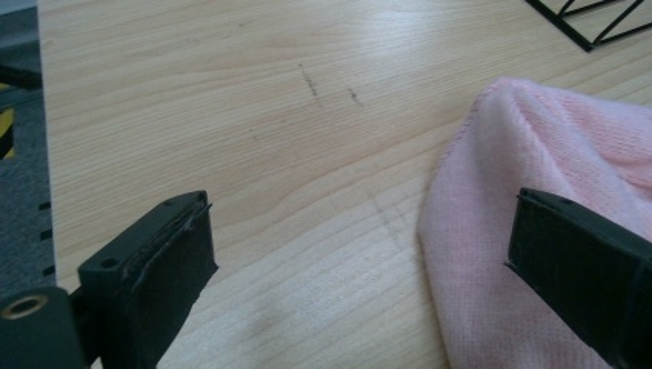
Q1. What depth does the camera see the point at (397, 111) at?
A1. Its depth is about 7.6 inches.

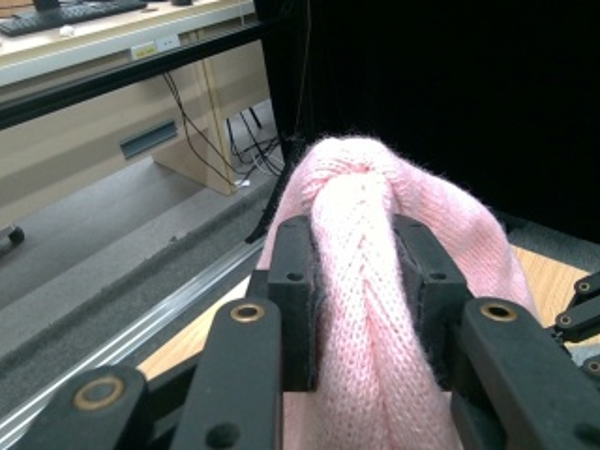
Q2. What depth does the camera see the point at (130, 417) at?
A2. Its depth is about 2.1 inches.

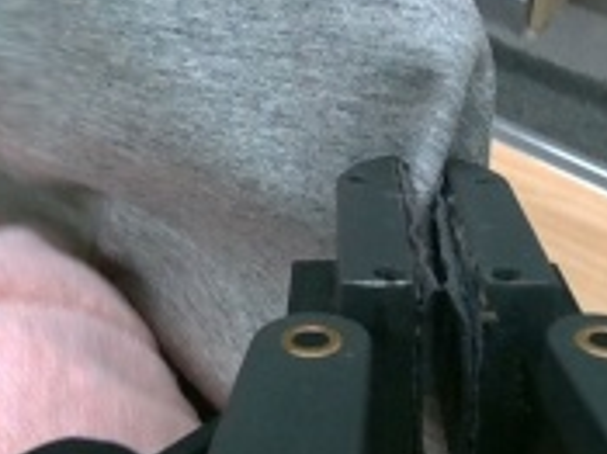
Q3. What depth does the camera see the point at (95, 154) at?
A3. Its depth is about 5.5 inches.

